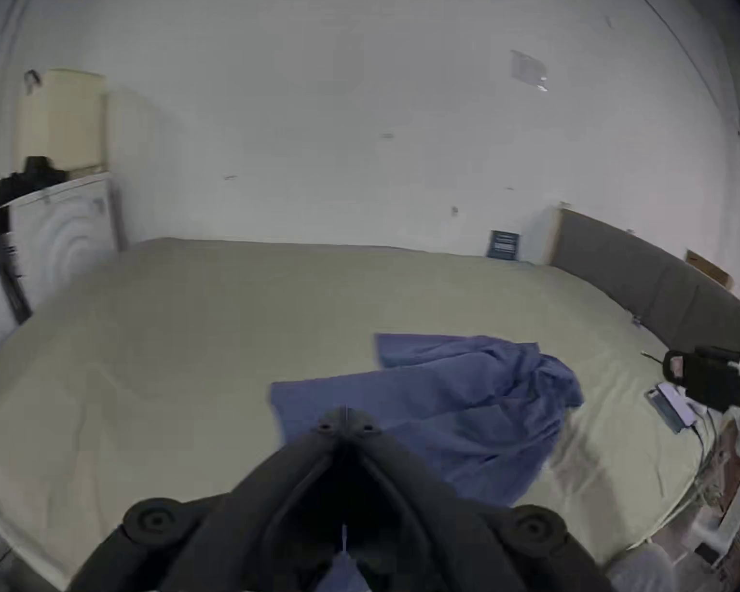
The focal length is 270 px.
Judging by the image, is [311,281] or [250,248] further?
[250,248]

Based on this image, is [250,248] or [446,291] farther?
[250,248]

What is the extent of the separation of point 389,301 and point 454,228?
69.5 cm

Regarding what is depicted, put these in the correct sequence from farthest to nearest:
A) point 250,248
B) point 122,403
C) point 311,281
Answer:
point 250,248 → point 311,281 → point 122,403

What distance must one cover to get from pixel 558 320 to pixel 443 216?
682 mm

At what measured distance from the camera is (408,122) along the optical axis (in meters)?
0.968

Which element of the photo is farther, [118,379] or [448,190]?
[448,190]

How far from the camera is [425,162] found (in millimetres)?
1052

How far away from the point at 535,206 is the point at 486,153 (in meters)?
0.392

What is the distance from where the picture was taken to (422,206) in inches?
44.84

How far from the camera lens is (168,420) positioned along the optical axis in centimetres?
28.4

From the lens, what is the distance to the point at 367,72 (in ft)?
2.799

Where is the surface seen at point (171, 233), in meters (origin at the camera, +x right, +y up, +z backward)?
(-0.915, 0.296, -1.032)

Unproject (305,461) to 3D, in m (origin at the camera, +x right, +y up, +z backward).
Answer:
(-0.019, -0.052, -0.073)

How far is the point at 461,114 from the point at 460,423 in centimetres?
116.8

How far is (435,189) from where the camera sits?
43.66 inches

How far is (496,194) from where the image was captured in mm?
1145

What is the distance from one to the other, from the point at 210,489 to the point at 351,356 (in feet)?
1.028

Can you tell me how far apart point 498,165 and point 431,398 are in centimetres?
114.5

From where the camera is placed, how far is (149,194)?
0.928 m

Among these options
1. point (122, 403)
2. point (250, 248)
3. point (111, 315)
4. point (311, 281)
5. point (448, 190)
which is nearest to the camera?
point (122, 403)

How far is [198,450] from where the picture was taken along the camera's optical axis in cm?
26.2

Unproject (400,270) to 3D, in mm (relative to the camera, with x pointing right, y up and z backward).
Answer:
(102, 84, -901)
